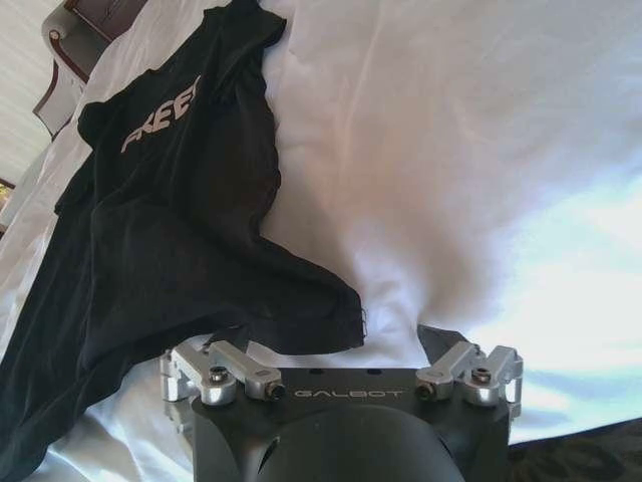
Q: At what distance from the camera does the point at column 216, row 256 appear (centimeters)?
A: The point at column 216, row 256 sits about 29.3 centimeters away.
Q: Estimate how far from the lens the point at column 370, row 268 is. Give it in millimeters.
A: 239 millimeters.
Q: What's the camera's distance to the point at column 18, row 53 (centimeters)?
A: 316.0 centimeters, roughly.
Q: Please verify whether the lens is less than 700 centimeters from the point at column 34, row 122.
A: Yes.
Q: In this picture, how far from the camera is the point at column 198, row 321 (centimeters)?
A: 29.1 centimeters.
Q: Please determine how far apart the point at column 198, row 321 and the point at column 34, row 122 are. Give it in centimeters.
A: Estimated: 425.9 centimeters.
